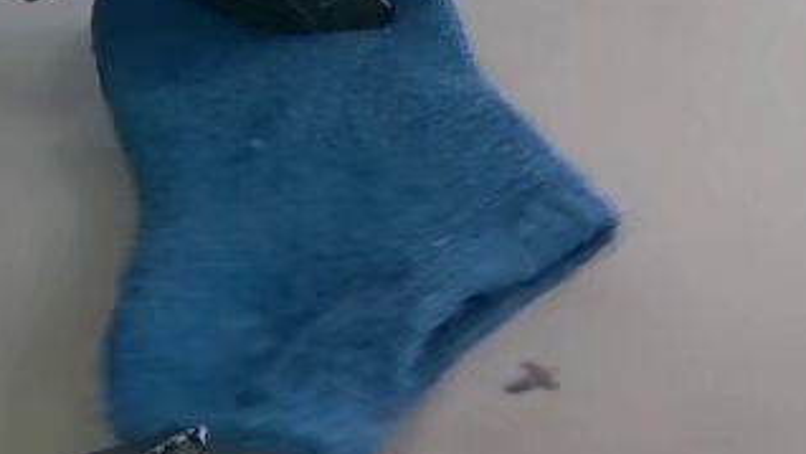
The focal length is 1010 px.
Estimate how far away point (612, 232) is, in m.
0.189
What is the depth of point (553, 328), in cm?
18.1
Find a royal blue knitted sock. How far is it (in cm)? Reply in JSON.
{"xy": [353, 209], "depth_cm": 19.3}
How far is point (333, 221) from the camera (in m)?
0.192
